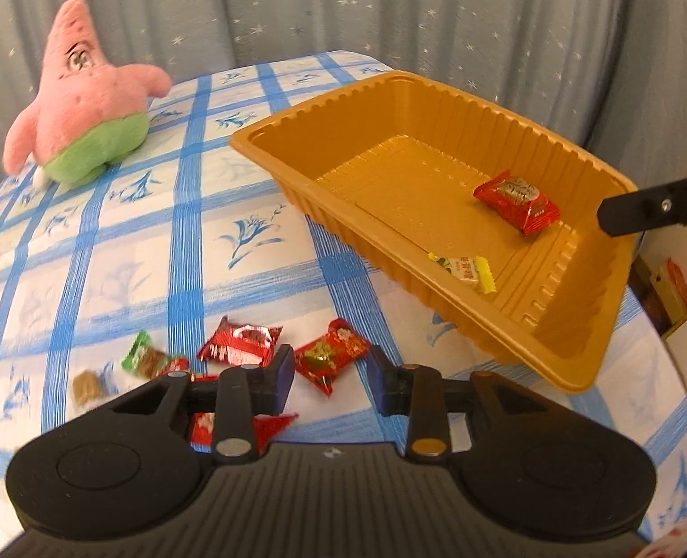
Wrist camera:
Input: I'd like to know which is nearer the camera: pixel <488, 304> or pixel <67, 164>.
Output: pixel <488, 304>
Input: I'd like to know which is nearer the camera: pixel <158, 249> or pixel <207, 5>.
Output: pixel <158, 249>
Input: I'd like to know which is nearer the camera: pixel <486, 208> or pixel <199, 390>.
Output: pixel <199, 390>
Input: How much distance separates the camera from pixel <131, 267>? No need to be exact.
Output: about 0.24 m
